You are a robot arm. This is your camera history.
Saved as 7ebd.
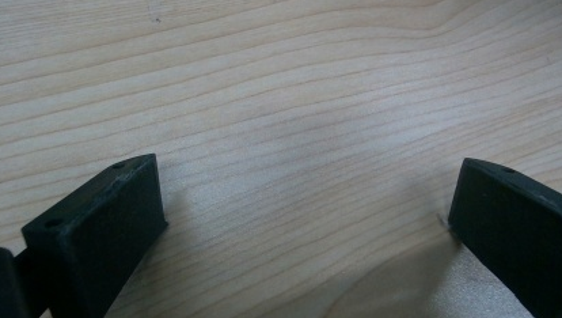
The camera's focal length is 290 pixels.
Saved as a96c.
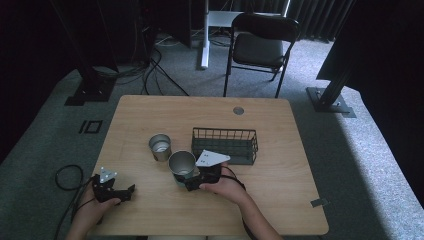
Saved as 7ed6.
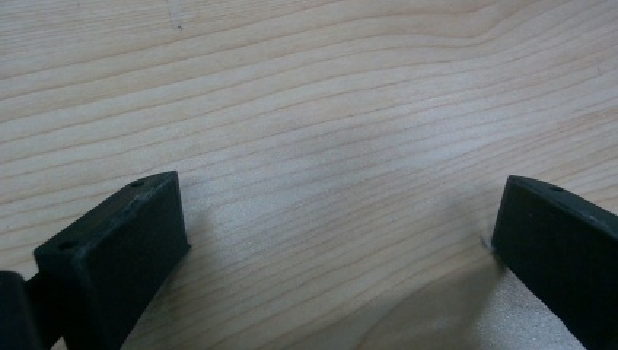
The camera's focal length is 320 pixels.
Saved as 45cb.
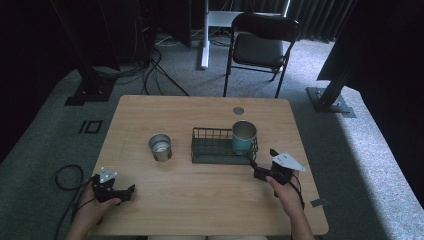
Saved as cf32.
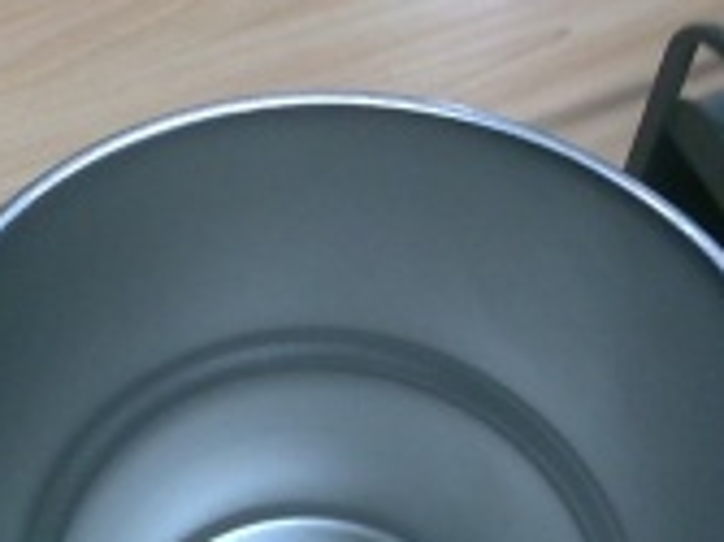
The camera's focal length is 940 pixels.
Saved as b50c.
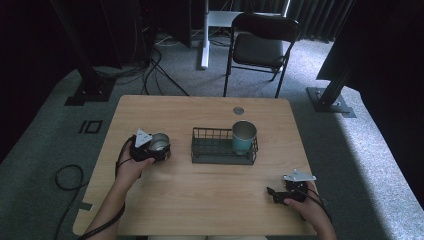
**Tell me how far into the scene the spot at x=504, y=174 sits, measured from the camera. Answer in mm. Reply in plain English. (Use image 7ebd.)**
Seen from the camera, the spot at x=504, y=174 lies at a depth of 73mm.

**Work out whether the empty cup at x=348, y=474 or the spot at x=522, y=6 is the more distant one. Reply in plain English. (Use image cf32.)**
Comparing how far the empty cup at x=348, y=474 and the spot at x=522, y=6 are from the camera, the farther is the spot at x=522, y=6.

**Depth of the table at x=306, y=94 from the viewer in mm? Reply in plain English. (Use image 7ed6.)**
The scene depth at the table at x=306, y=94 is 123mm.

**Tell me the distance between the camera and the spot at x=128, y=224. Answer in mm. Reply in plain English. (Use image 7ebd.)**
The spot at x=128, y=224 lies at roughly 70mm from the camera.

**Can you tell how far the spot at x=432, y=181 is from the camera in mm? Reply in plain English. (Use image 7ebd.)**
The distance between the lens and the spot at x=432, y=181 is 108mm.

